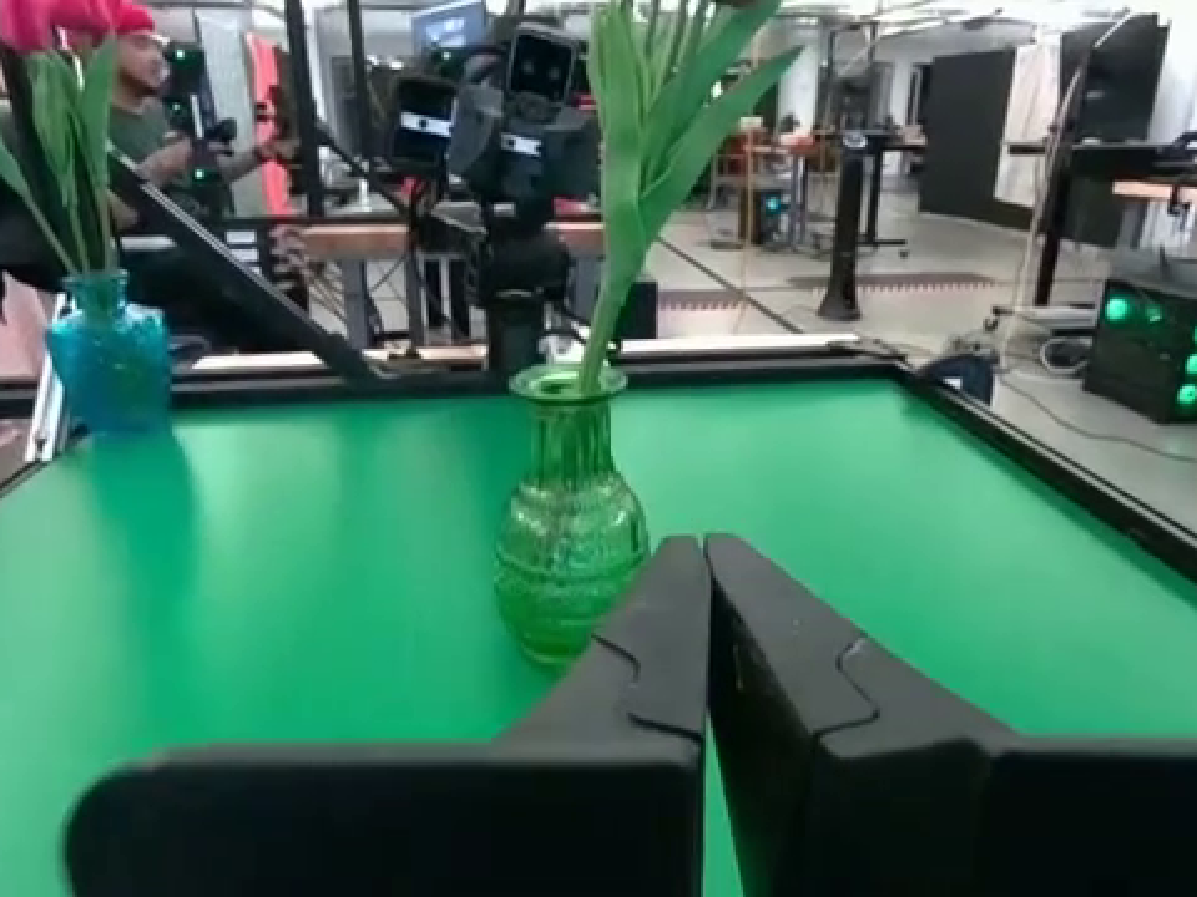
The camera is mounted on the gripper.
Question: Which direction, left or right, should a viewer glance to move from the green vase at (574, 534) over to the small blue vase at (108, 335) in this picture? Format: JSON
Answer: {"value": "left"}

Question: Suppose two grippers wait at opposite side edges of the image. Which one, right or left, has the longer reach to the small blue vase at (108, 335)? Format: JSON
Answer: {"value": "right"}

